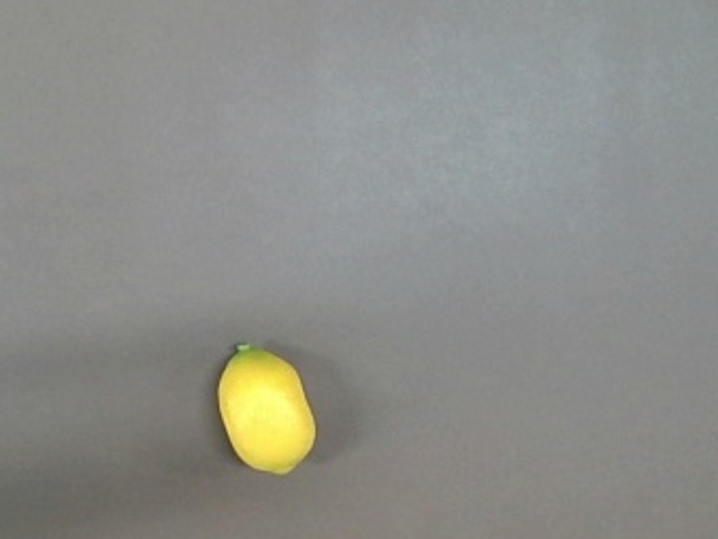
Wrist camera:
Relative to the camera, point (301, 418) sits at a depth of 54.4 centimeters.
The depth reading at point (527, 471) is 60.9 centimeters.
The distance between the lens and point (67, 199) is 58.1 centimeters.
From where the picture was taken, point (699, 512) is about 61.8 centimeters away.
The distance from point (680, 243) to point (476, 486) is 22.8 centimeters.
